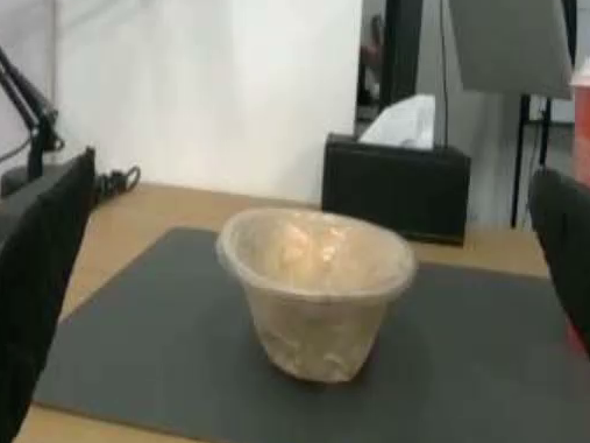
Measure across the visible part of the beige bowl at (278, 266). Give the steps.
True size ≈ 13.1 cm
Edges: (221, 233), (379, 325)
Apparent size = √((379 - 221)² + (325 - 233)²) = 183 px
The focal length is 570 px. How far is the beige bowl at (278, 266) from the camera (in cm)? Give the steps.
Depth = focal length · true size / apparent size = 570 · 13.1 / 183 = 40.8 cm
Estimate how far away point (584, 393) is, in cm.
42.2
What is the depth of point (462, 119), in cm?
287.5
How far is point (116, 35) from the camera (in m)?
0.981
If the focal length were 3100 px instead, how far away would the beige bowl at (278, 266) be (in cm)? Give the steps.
Depth = focal length · true size / apparent size = 3100 · 13.1 / 183 = 221.9 cm
